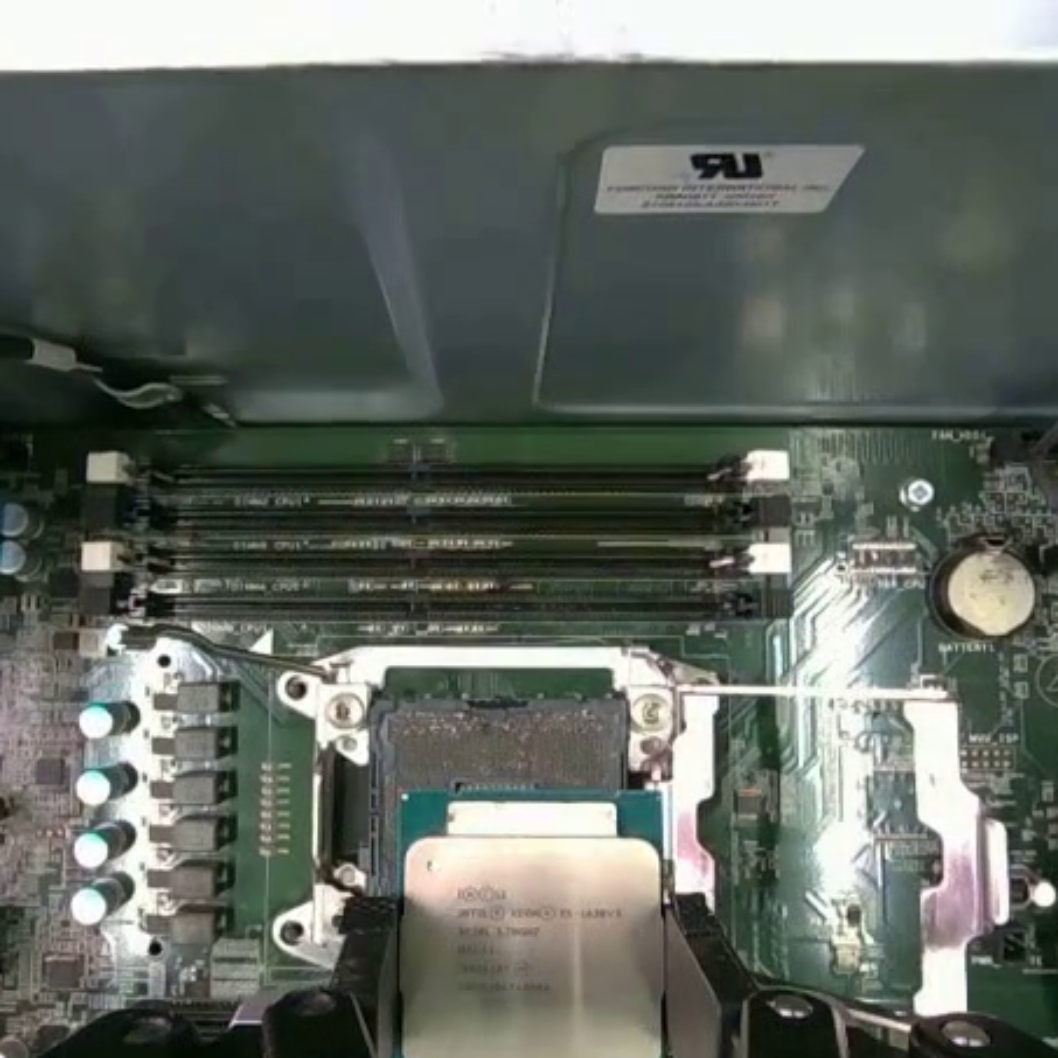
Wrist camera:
(1) Which one is closer to the lens, the coin battery or the cpu, in this image?
Solution: The cpu
(2) To grasp the coin battery, what opening width is needed? Roughly is fine.
Solution: 0.02m
